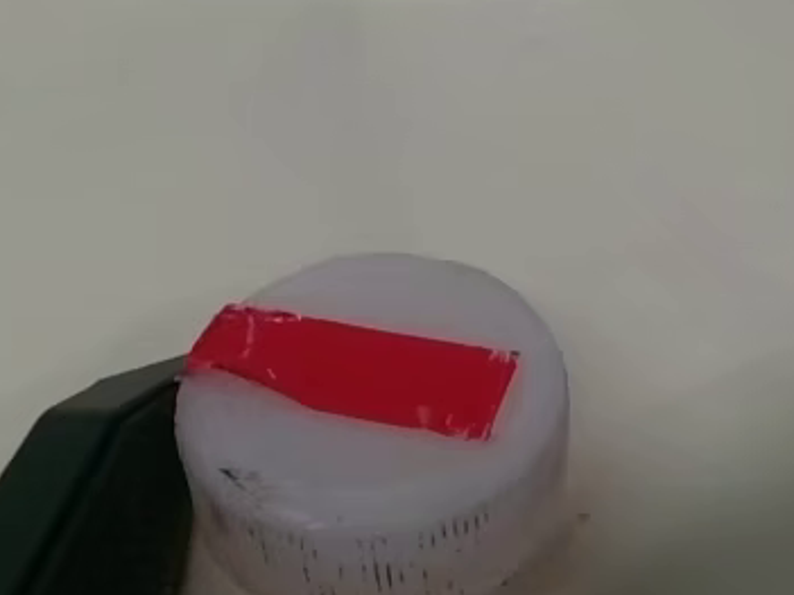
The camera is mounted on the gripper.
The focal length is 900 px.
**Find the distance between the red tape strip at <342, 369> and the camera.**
Depth: 8.2 centimeters.

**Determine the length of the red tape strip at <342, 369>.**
Roughly 2.9 centimeters at its longest.

